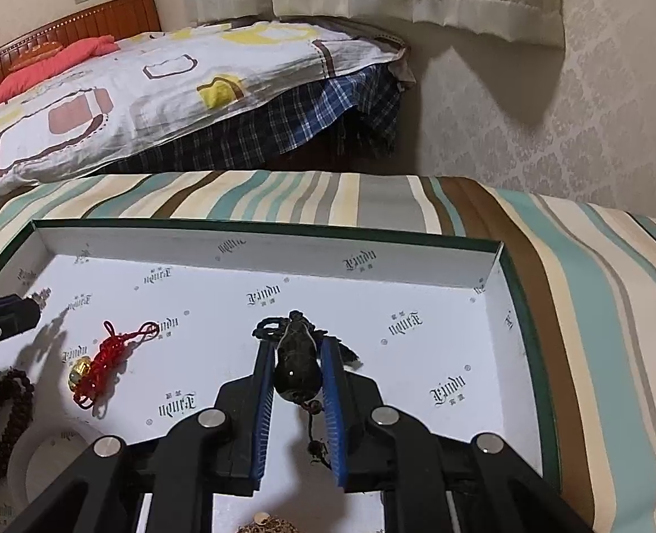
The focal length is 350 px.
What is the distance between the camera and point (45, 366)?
That's 144 millimeters.
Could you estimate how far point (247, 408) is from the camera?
Looks like 79 millimeters.
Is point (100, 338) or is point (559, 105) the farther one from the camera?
It would be point (559, 105).
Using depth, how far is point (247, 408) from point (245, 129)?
635 millimeters or so.
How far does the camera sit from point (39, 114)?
The depth is 444 millimeters.
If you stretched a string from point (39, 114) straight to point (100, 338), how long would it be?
I'd say 617 millimeters.
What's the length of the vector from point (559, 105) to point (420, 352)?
It comes to 639 millimeters.
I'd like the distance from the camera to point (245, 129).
Approximately 620 millimeters.
